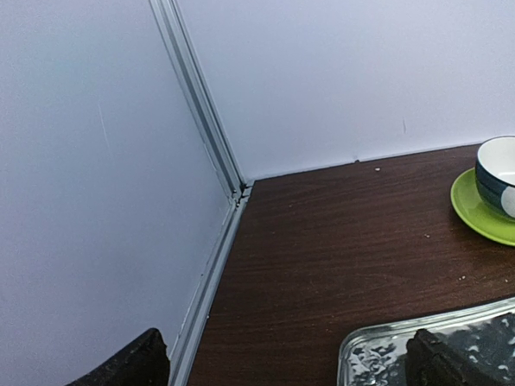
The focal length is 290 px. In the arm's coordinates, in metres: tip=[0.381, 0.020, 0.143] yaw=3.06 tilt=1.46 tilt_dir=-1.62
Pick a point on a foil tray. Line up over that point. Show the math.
Foil tray: at (504, 335)
Going straight down, the gripper lands: below the picture
Gap right in the picture ≈ 0.145 m
Gap up in the picture ≈ 0.036 m
Picture right, in the arm's axes = (cos(yaw), sin(yaw)) = (cos(3.06), sin(3.06)) = (-0.997, 0.082)
Picture up, in the arm's axes = (-sin(yaw), cos(yaw)) = (-0.082, -0.997)
Move = gap right × picture right + gap up × picture up = 0.145 × (-0.997, 0.082) + 0.036 × (-0.082, -0.997) = (-0.148, -0.024) m
Goal = tip + move = (0.381, 0.020) + (-0.148, -0.024) = (0.233, -0.004) m
Distance to move = √((-0.148)² + (-0.024)²) = 0.150 m
Already lined up (within 0.02 m)? 0.150 ≥ 0.02, so no
